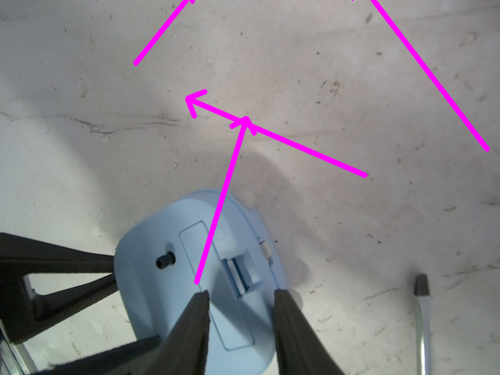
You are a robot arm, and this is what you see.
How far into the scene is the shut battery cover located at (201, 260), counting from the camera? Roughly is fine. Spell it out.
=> One hundred three millimetres.
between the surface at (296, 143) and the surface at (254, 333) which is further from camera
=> The surface at (296, 143).
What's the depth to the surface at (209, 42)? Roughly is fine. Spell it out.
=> One hundred thirty-four millimetres.
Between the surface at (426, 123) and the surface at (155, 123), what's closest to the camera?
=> The surface at (426, 123).
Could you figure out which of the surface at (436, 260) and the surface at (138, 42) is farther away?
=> The surface at (138, 42).
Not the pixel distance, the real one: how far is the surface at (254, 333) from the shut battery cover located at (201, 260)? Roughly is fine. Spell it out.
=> Thirty-nine millimetres.
